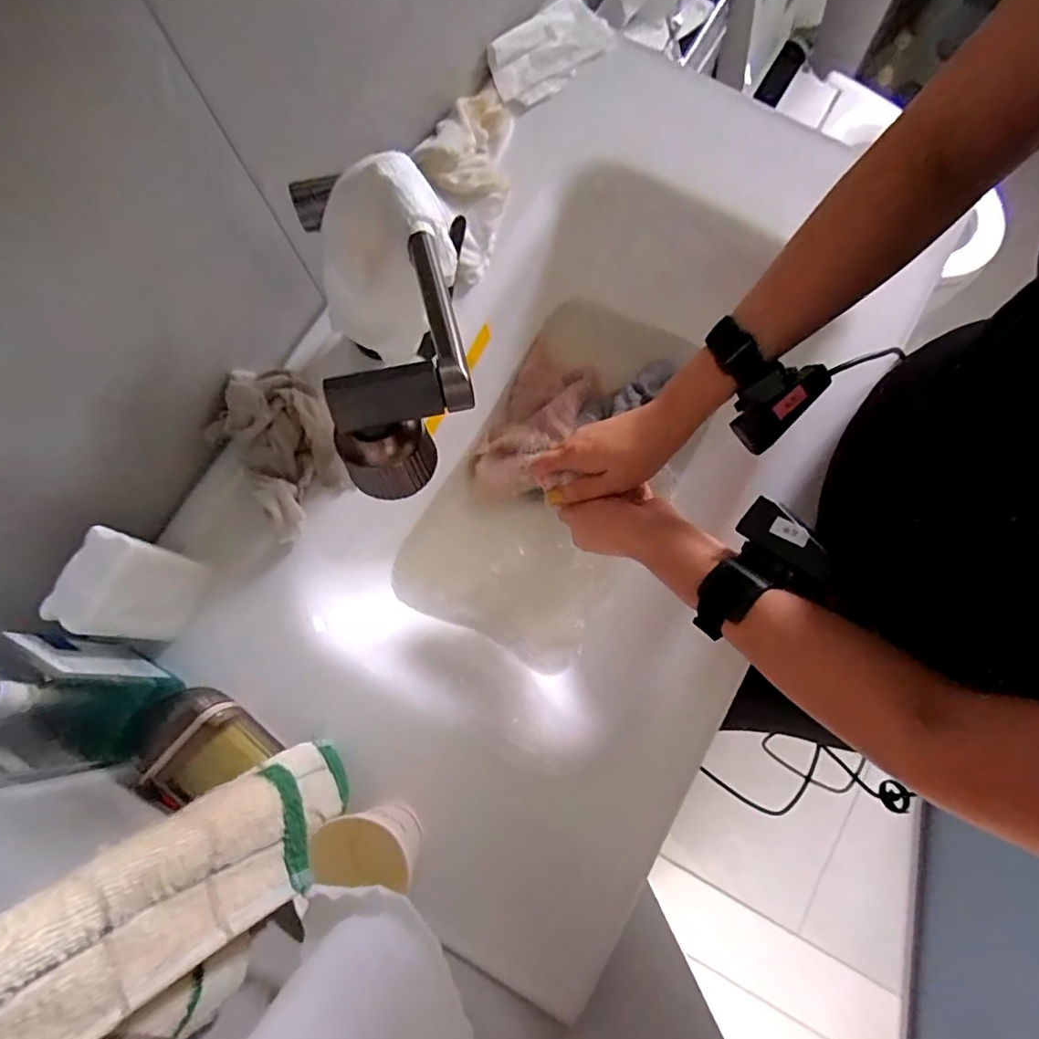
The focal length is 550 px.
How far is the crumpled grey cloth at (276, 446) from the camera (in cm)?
44.7
